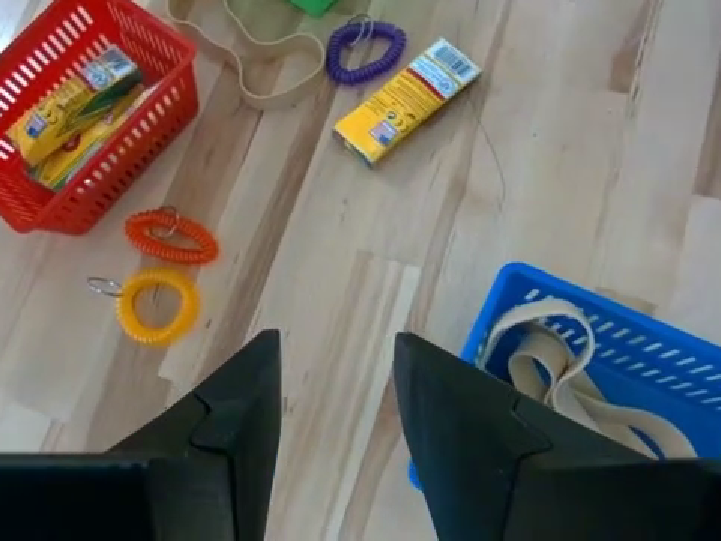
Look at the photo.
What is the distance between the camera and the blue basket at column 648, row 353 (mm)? 228 mm
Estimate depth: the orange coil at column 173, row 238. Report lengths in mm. 322 mm
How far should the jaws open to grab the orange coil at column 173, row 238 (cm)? 3.1 cm
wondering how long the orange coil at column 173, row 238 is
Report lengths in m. 0.065 m
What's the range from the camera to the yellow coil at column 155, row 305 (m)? 0.313 m
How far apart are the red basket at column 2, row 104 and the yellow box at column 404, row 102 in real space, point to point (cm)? 27.2 cm
